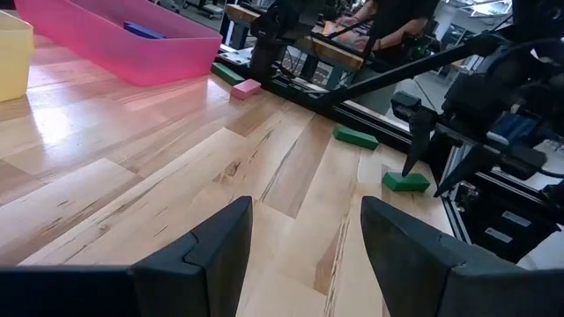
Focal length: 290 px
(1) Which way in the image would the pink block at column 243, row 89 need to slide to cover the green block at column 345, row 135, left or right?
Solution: right
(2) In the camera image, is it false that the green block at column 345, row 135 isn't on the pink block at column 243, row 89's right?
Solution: yes
